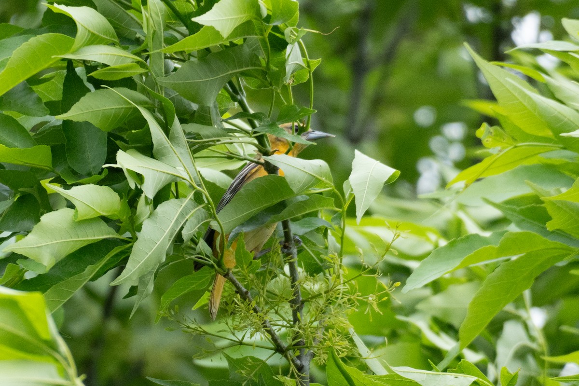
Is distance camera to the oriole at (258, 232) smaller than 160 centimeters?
Yes.
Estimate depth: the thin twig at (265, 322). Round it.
68 centimeters.
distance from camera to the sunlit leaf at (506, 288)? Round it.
71 centimeters.
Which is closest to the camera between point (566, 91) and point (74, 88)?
Point (74, 88).
